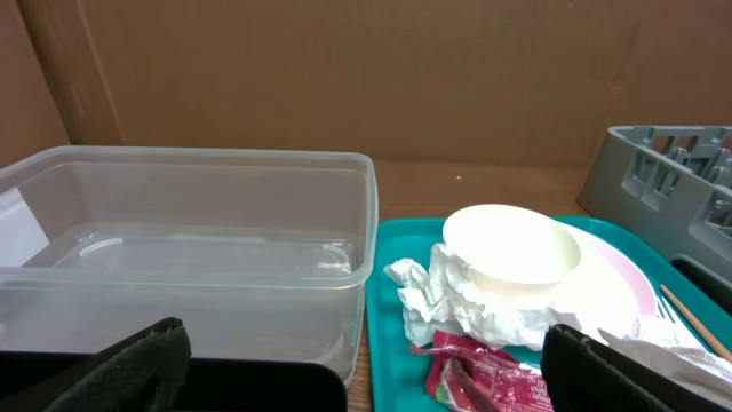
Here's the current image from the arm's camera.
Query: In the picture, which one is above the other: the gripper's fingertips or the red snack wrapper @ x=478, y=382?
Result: the gripper's fingertips
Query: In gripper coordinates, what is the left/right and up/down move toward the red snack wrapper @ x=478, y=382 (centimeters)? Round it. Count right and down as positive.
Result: [7, 14]
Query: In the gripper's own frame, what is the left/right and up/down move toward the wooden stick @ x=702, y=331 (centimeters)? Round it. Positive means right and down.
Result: [28, 15]
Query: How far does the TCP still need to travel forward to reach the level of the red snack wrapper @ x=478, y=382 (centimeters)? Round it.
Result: 10
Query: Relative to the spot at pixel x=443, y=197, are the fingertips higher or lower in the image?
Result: lower
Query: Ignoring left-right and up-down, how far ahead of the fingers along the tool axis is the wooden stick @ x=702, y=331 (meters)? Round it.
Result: 0.16
